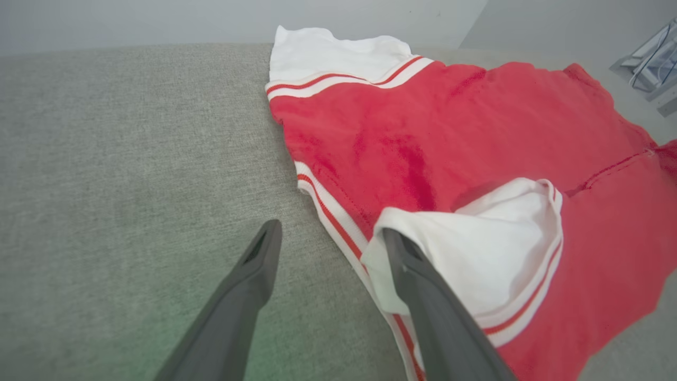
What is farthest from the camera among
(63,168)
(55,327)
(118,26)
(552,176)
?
(118,26)

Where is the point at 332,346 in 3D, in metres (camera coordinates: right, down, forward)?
(-0.001, 0.076, 0.114)

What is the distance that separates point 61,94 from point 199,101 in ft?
0.30

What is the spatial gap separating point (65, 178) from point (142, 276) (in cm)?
7.6

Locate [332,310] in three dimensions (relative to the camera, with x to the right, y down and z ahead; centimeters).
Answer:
(-0.1, 6.3, 12.2)

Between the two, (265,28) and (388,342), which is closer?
(388,342)

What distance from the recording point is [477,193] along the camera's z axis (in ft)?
0.58

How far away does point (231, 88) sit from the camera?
19.9 centimetres

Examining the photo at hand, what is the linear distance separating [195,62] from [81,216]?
14.5 cm

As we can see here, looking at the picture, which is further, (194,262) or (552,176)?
(552,176)

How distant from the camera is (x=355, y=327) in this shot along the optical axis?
120 millimetres

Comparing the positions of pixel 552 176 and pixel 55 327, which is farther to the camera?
pixel 552 176

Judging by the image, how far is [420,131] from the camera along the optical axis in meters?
0.20

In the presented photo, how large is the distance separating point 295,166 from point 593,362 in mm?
216

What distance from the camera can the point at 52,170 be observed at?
13.4 cm

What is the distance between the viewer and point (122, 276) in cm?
11.3

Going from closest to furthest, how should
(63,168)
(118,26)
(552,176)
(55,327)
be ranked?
(55,327), (63,168), (552,176), (118,26)

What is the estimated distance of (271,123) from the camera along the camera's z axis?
18.3 cm

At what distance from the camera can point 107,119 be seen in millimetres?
160

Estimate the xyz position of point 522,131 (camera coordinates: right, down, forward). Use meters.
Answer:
(0.175, -0.045, 0.232)

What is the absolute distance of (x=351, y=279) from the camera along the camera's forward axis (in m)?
0.13

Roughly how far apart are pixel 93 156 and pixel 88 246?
57 mm

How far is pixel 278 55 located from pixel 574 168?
285mm
